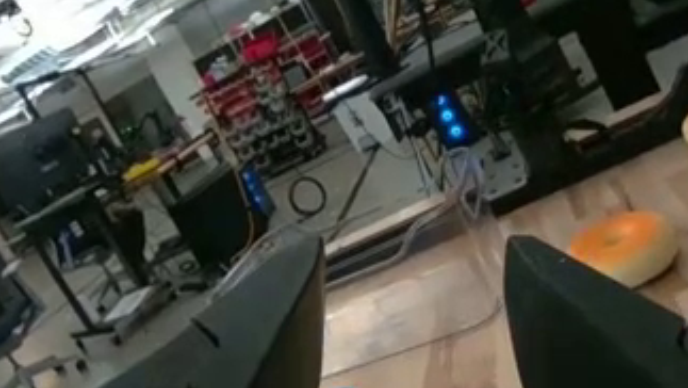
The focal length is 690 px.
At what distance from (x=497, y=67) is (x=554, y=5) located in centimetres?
45.2

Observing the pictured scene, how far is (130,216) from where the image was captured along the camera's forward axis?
4053 millimetres

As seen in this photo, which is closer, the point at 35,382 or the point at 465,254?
the point at 465,254

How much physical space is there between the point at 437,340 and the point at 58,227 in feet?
11.691

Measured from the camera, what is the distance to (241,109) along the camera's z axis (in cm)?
479.7

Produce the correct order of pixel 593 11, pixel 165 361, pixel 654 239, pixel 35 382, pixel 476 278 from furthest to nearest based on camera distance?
pixel 35 382, pixel 593 11, pixel 476 278, pixel 654 239, pixel 165 361

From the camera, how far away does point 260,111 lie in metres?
4.804

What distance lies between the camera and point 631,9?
110.7cm

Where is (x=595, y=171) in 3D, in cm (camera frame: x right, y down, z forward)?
(26.9, -2.4, 73.2)

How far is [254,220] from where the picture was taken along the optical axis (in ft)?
13.931

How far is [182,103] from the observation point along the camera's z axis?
505.6cm

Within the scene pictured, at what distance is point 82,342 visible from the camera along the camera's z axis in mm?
4066

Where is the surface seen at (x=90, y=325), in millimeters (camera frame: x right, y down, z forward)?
(-1432, 735, 3982)

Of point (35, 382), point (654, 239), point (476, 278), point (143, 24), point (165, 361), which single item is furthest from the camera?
point (143, 24)

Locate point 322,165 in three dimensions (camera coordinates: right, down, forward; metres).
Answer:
(-0.147, -0.207, 4.837)

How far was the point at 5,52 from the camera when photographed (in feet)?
15.832

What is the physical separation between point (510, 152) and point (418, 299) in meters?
0.280

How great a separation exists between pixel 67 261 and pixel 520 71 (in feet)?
12.522

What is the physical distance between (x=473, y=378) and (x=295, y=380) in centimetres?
44.0

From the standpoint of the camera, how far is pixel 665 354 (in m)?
0.068

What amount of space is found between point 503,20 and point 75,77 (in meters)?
4.897

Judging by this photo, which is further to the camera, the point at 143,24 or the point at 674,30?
the point at 143,24

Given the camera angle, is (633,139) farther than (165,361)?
Yes
